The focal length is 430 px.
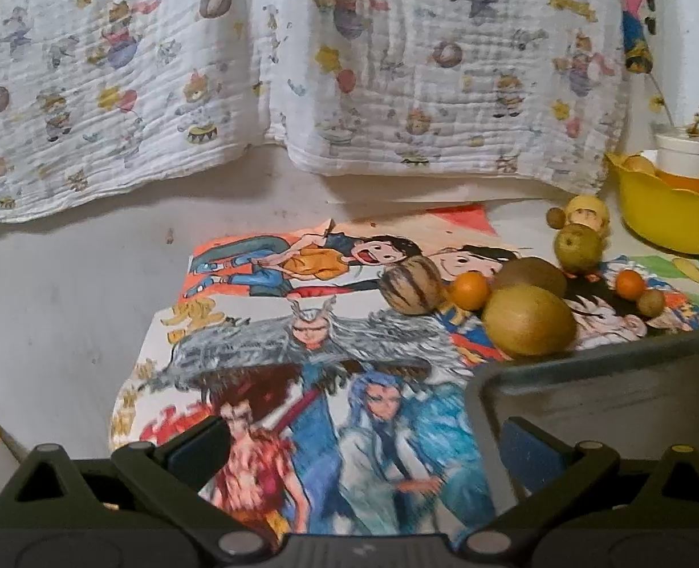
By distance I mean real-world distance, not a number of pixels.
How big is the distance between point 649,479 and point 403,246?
0.43 m

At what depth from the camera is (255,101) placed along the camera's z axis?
1.427 ft

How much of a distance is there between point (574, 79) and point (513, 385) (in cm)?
41.3

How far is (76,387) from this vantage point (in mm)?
587

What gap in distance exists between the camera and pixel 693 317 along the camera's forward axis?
0.30 meters

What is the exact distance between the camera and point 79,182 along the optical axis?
0.44 meters

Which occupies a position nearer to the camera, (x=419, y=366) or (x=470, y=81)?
(x=419, y=366)

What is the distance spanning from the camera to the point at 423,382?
0.907 feet

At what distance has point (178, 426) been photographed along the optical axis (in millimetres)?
240

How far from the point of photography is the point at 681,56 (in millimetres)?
449

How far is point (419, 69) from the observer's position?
429mm

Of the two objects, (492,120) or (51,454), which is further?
(492,120)

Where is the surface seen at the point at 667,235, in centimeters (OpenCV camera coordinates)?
(39.8, -7.0, 41.9)

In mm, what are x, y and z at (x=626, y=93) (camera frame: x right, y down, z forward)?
(386, -279, 457)

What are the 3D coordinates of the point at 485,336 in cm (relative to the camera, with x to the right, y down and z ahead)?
(10.9, 4.1, 32.3)

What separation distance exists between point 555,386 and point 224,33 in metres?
0.45

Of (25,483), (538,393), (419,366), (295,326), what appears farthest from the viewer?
(295,326)

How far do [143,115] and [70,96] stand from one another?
4.26 inches

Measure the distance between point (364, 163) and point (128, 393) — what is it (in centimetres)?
32.1

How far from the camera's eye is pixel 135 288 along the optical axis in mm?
528

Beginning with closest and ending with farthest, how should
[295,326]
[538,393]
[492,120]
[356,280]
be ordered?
1. [538,393]
2. [295,326]
3. [356,280]
4. [492,120]

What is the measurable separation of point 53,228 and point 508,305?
0.56 meters

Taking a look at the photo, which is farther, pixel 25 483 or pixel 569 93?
pixel 569 93
